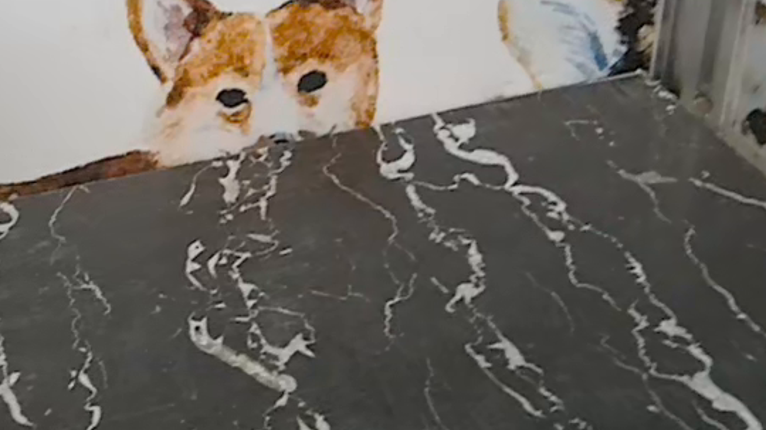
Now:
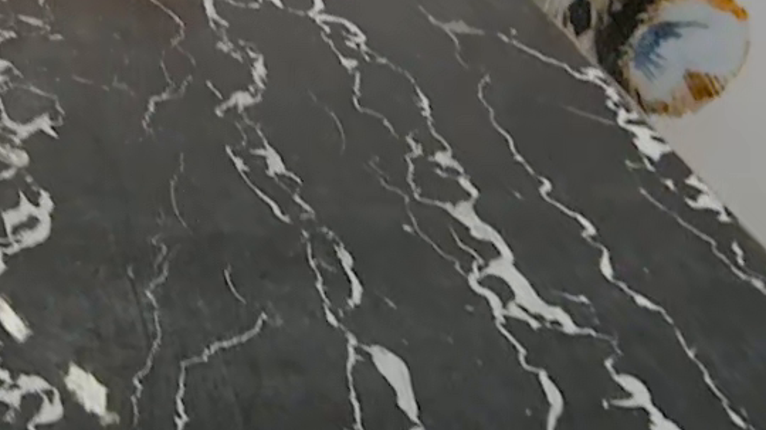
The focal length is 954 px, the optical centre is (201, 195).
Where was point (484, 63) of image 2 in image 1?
[684, 214]
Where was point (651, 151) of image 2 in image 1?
out of view
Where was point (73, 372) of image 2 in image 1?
out of view
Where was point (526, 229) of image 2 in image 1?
out of view
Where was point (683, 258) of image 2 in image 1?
out of view
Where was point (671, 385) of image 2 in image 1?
out of view
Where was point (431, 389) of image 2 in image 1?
out of view
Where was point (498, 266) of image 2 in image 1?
out of view
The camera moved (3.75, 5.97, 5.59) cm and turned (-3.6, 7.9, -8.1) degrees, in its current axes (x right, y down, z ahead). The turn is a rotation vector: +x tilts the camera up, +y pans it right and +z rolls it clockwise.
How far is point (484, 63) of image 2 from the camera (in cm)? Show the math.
Same point in image 1: (684, 214)
Lens distortion: small, but non-square pixels can throw off triangulation
Depth ≈ 40.8 cm
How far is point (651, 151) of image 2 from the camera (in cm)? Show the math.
Same point in image 1: out of view, so can't triangulate
Depth ≈ 36.4 cm
